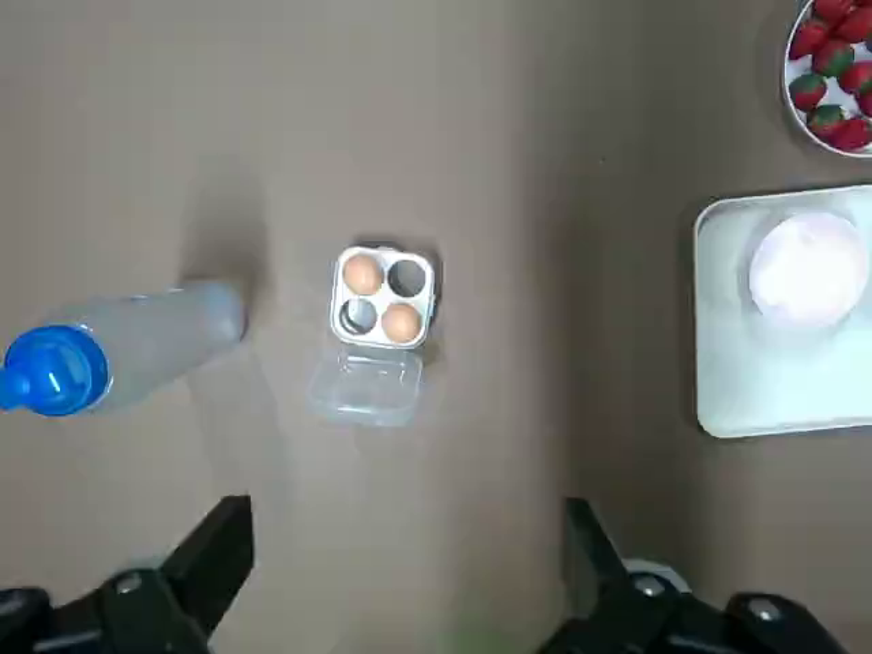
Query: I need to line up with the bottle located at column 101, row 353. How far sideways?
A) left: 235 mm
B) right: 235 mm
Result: A)
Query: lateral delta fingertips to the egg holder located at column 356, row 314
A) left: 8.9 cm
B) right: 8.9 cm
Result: A)
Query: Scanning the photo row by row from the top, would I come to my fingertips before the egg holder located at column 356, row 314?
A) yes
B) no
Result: B)
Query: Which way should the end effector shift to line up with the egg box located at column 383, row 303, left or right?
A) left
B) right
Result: A)
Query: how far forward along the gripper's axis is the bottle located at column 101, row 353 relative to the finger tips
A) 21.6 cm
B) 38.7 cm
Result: A)
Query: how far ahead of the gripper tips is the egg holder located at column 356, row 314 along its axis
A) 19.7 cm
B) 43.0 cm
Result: B)
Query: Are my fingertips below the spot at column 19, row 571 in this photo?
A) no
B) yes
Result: A)
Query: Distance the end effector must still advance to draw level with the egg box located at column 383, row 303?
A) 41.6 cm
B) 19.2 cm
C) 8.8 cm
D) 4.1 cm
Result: A)
